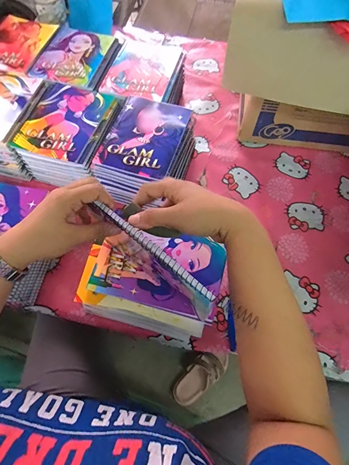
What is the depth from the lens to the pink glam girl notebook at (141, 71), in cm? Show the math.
Edges: (98, 89), (177, 102)
Physical span across the view ≈ 18.9 cm
Span in the image = sqrt((177 - 98)^2 + (102 - 89)^2) = 80 px
Focal length ≈ 300 px
Distance from the camera = focal length * physical span / span in the image = 300 * 18.9 / 80 = 70.9 cm
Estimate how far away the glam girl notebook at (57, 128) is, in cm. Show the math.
Edges: (5, 140), (122, 102)
Physical span across the view ≈ 26.1 cm
Span in the image = sqrt((122 - 5)^2 + (140 - 102)^2) = 123 px
Distance from the camera = focal length * physical span / span in the image = 300 * 26.1 / 123 = 63.7 cm
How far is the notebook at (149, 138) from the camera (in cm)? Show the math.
Edges: (112, 127), (193, 151)
Physical span across the view ≈ 17.5 cm
Span in the image = sqrt((193 - 112)^2 + (151 - 127)^2) = 84 px
Distance from the camera = focal length * physical span / span in the image = 300 * 17.5 / 84 = 62.5 cm
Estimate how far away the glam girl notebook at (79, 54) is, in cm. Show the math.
Edges: (28, 73), (118, 44)
Physical span across the view ≈ 23.3 cm
Span in the image = sqrt((118 - 28)^2 + (73 - 44)^2) = 95 px
Distance from the camera = focal length * physical span / span in the image = 300 * 23.3 / 95 = 73.6 cm
